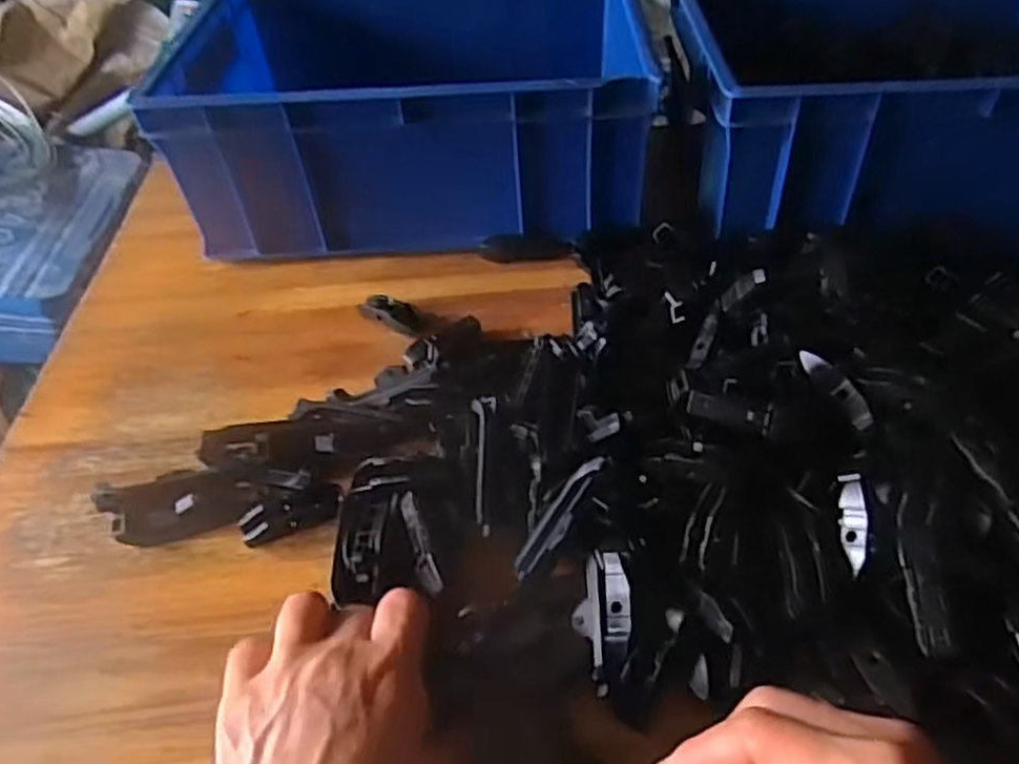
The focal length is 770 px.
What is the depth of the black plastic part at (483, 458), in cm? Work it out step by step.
Endpoints: (484, 397), (484, 536)
True span ≈ 7.0 cm
Apparent span = 536 − 397 = 139 px
Distance = focal length × true span ÷ apparent span = 770 × 7.0 ÷ 139 = 38.8 cm
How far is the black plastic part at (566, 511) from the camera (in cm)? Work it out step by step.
Endpoints: (590, 459), (526, 581)
True span ≈ 6.5 cm
Apparent span = √((590 − 526)² + (581 − 459)²) = 138 px
Distance = focal length × true span ÷ apparent span = 770 × 6.5 ÷ 138 = 36.3 cm
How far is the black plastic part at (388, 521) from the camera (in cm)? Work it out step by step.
Endpoints: (373, 458), (373, 605)
True span ≈ 7.1 cm
Apparent span = 605 − 458 = 147 px
Distance = focal length × true span ÷ apparent span = 770 × 7.1 ÷ 147 = 37.2 cm
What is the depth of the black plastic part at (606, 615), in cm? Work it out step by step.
Endpoints: (602, 551), (602, 696)
True span ≈ 6.3 cm
Apparent span = 696 − 551 = 145 px
Distance = focal length × true span ÷ apparent span = 770 × 6.3 ÷ 145 = 33.5 cm
